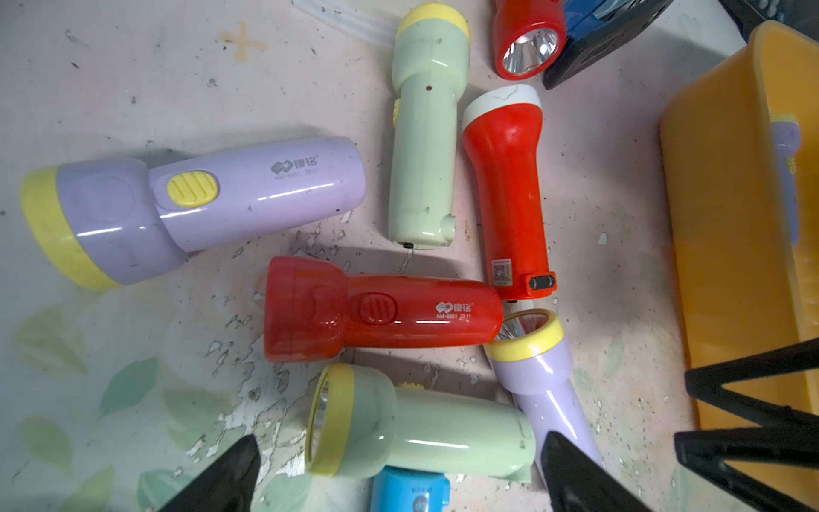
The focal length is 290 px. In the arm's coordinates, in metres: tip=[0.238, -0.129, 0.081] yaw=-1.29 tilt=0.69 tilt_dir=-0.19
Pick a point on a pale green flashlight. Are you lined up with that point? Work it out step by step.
Pale green flashlight: at (420, 429)
Spot straight below the gripper: (375, 409)
Gap right in the image ≈ 0.023 m
Gap up in the image ≈ -0.013 m
Image right, in the arm's axes = (cos(yaw), sin(yaw)) = (cos(-1.29), sin(-1.29)) = (0.277, -0.961)
Image up, in the arm's axes = (-sin(yaw), cos(yaw)) = (0.961, 0.277)
Move = gap right * image right + gap up * image up = 0.023 * (0.277, -0.961) + (-0.013) * (0.961, 0.277) = (-0.006, -0.026) m
Goal = tip + move = (0.238, -0.129) + (-0.006, -0.026) = (0.232, -0.155) m
Distance to move = sqrt((-0.006)^2 + (-0.026)^2) = 0.027 m
Lined up (within 0.02 m)? 0.027 >= 0.02, so no
